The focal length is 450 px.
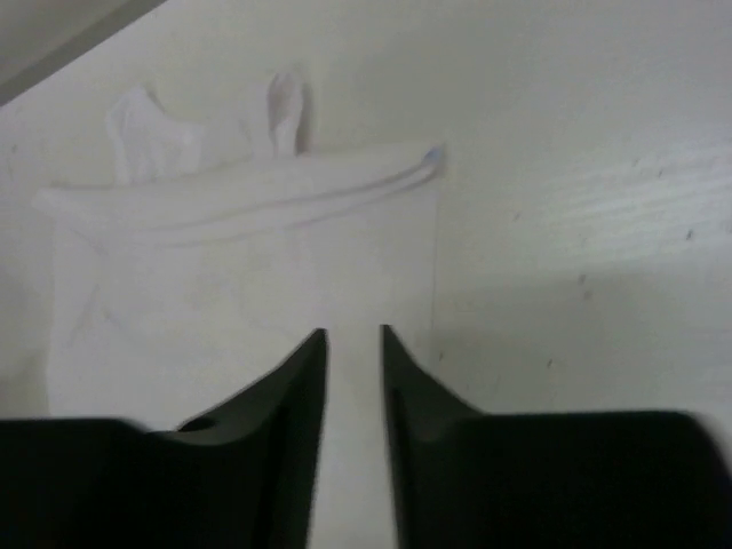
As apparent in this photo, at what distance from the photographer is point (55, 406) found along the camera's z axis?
40.1 cm

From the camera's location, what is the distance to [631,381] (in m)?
0.19

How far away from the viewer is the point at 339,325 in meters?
0.26

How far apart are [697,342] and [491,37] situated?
16.4 centimetres

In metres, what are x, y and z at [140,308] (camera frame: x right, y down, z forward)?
(-0.174, 0.023, 0.341)

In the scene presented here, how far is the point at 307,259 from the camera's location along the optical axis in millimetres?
268

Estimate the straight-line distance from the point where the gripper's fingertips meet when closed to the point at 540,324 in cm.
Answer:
10.4

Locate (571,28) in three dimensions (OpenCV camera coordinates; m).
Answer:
(0.091, -0.112, 0.199)

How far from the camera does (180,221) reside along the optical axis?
317mm

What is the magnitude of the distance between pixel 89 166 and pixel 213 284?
0.17 m

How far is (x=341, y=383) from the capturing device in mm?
259

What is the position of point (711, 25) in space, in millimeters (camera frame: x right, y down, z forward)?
(135, -100, 175)

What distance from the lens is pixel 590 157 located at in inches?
7.74

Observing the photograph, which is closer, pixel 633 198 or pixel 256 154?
pixel 633 198

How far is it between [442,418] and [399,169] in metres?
0.18

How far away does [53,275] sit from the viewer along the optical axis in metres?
0.40

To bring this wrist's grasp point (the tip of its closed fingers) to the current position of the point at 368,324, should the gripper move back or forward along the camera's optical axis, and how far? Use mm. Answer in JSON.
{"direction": "forward", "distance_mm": 101}

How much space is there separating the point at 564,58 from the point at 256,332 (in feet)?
0.74

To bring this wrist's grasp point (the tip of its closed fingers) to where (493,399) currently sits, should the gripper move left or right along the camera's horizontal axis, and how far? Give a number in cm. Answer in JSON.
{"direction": "right", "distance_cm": 6.6}

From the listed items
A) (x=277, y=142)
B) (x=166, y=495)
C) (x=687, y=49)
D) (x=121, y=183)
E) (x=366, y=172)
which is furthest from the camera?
(x=121, y=183)

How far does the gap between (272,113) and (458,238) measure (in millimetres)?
141

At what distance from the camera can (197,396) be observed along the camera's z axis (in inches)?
12.40

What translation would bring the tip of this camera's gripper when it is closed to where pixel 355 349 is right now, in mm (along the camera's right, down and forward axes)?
(-2, 21, 105)

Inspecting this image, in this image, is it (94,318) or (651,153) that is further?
(94,318)

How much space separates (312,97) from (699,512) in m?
0.27

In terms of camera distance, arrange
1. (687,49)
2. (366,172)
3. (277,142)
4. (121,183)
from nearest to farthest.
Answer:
(687,49), (366,172), (277,142), (121,183)

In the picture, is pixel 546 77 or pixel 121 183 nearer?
pixel 546 77
